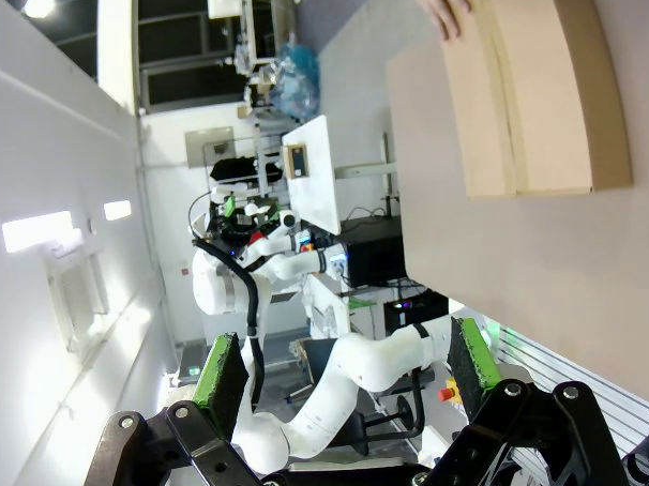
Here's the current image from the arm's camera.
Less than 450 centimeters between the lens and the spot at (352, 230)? Yes.
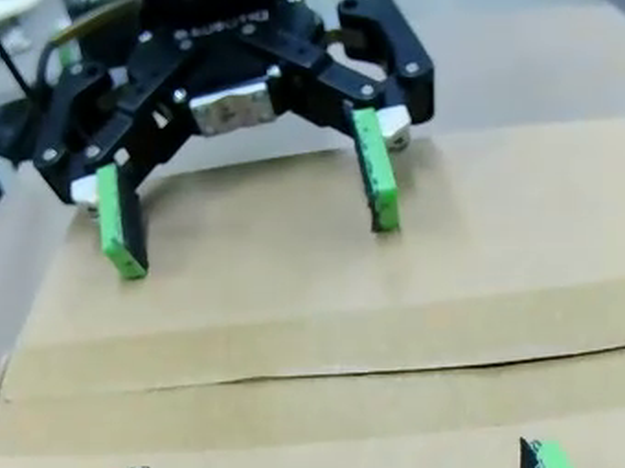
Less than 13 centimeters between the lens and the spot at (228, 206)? No.
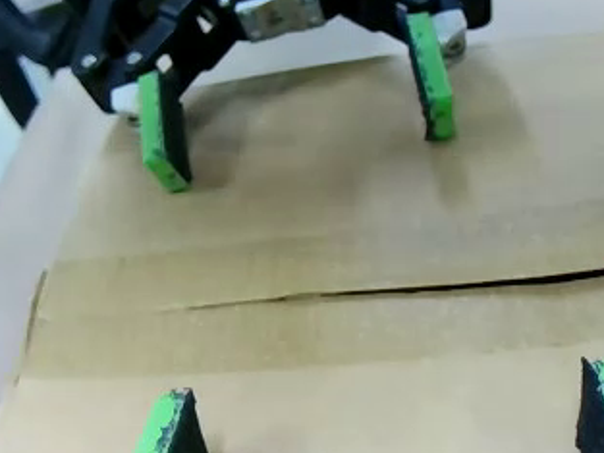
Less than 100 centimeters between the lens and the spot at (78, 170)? Yes.
